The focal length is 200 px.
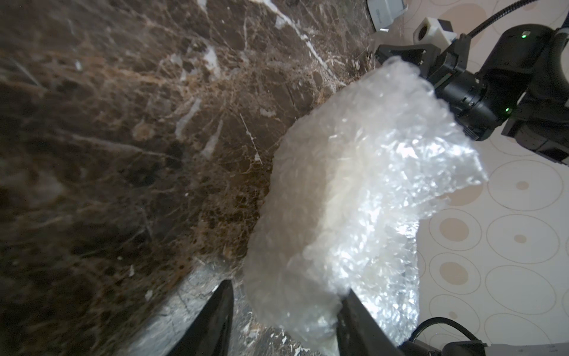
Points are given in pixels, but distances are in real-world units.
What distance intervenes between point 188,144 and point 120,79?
3.5cm

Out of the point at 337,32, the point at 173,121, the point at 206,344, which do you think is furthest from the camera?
the point at 337,32

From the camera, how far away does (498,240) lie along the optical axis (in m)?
0.464

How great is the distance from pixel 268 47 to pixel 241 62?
1.22 inches

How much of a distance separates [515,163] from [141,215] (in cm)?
67.1

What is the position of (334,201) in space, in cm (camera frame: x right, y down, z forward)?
(2.0, 0.8, 7.4)

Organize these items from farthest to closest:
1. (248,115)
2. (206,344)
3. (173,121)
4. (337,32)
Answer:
(337,32) → (248,115) → (173,121) → (206,344)

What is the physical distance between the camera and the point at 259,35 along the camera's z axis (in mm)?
138

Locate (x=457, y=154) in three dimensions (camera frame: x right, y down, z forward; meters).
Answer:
(0.071, -0.009, 0.080)

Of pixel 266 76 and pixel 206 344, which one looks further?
pixel 266 76

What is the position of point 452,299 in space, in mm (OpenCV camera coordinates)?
(460, 307, 535)

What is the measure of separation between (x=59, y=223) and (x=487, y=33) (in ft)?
2.342

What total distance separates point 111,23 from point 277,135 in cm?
10.2

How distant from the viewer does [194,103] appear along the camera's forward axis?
0.105 meters

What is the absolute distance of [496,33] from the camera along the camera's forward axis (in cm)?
42.8

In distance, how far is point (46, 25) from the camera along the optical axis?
0.068m

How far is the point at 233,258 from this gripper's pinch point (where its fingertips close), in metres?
0.042

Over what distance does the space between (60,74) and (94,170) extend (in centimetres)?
3.3

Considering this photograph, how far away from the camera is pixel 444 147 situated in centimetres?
8.0

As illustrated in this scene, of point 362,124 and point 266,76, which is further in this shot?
point 266,76

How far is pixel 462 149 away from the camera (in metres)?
0.080

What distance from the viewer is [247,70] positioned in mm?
131

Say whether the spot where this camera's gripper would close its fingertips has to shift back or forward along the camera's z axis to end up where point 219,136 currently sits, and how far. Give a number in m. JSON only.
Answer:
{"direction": "forward", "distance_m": 0.021}

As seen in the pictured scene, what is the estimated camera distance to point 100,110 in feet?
0.256

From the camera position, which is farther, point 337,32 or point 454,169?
point 337,32

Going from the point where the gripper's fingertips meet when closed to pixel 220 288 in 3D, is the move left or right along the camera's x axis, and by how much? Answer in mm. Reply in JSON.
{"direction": "left", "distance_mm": 26}

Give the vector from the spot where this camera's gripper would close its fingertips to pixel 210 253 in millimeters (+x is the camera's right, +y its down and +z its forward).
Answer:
(-40, -10, 17)
